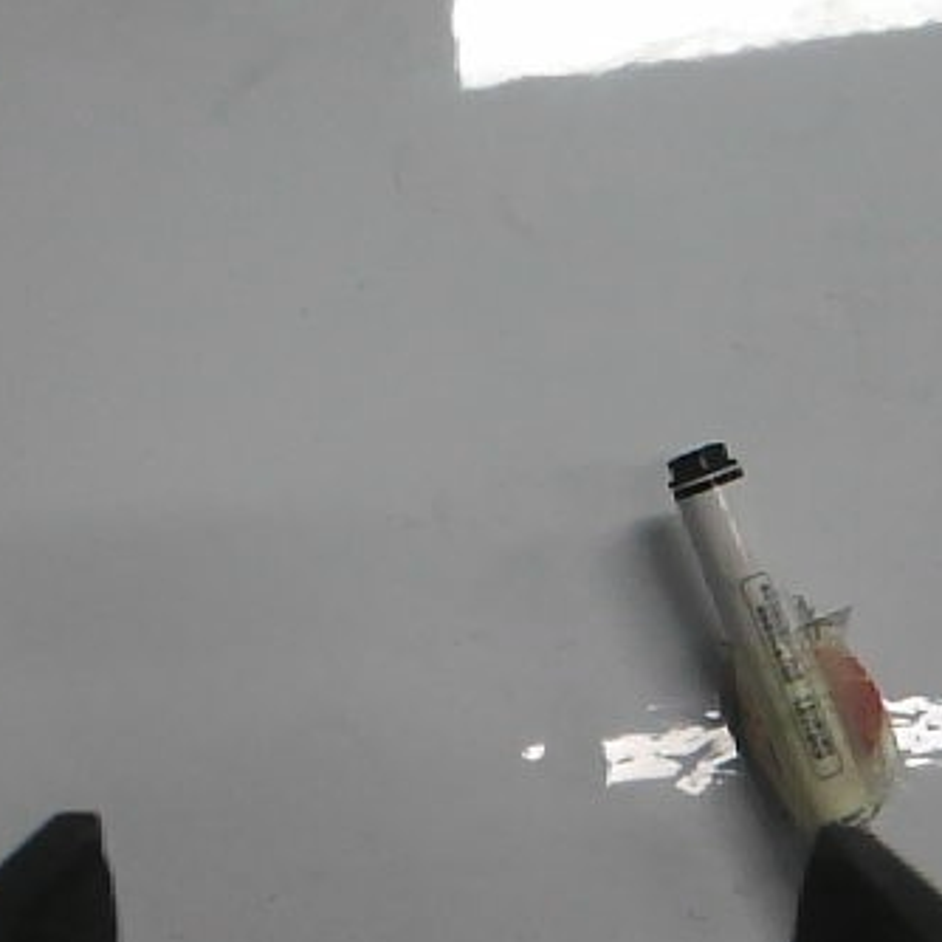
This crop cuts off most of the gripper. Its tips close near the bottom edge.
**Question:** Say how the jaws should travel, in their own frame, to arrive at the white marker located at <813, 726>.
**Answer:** 7.7 centimetres to the right, then 6.9 centimetres down, then 15.8 centimetres forward

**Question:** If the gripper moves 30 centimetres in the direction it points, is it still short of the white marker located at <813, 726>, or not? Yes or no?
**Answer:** no

